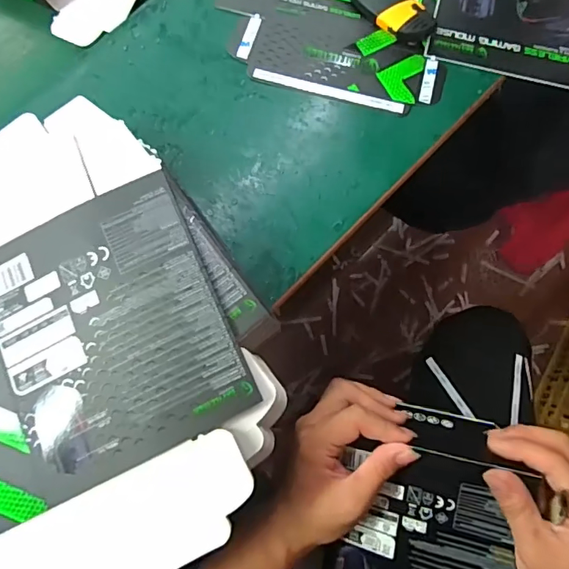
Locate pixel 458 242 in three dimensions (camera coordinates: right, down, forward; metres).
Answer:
(0.446, -0.116, 1.178)

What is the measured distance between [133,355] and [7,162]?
0.184 metres

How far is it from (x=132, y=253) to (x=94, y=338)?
0.063m

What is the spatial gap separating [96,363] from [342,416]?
186mm

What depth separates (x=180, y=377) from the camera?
33.1 cm

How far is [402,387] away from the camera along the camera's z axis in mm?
1097

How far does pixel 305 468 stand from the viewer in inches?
15.26

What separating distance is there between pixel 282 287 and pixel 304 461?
0.136 metres

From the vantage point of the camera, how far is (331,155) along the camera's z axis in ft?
1.367

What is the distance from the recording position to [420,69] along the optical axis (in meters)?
0.419

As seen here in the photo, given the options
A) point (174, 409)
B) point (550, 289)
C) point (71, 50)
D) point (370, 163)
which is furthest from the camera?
point (550, 289)

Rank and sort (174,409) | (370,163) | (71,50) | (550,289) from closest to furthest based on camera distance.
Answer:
(174,409)
(370,163)
(71,50)
(550,289)

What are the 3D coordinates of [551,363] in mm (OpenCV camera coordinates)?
(616, 173, 1076)

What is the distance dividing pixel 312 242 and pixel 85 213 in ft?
0.576

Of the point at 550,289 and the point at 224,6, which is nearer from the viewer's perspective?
the point at 224,6

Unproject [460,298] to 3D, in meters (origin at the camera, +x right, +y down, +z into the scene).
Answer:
(0.430, 0.026, 1.135)

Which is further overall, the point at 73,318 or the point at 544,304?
the point at 544,304

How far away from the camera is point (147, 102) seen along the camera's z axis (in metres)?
0.436

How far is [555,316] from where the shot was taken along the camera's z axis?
1107 millimetres

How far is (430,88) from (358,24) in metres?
0.096

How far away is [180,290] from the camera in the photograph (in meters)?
0.336

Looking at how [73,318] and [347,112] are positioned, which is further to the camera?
[347,112]

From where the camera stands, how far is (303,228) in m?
0.405
